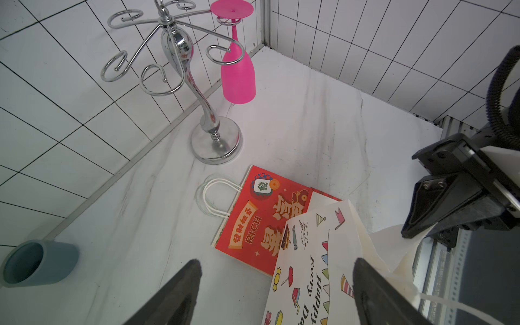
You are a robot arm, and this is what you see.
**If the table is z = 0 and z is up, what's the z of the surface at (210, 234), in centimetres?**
0.0 centimetres

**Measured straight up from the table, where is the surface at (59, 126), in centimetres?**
15.4 centimetres

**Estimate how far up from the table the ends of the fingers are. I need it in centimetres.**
34.4 centimetres

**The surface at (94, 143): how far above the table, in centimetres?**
8.6 centimetres

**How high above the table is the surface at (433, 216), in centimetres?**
26.7 centimetres

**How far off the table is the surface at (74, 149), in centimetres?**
10.3 centimetres

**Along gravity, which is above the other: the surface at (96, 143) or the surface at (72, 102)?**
the surface at (72, 102)

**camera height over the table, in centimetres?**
45.2 centimetres

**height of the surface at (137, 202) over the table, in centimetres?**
0.0 centimetres

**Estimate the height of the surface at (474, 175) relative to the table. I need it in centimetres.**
29.2 centimetres

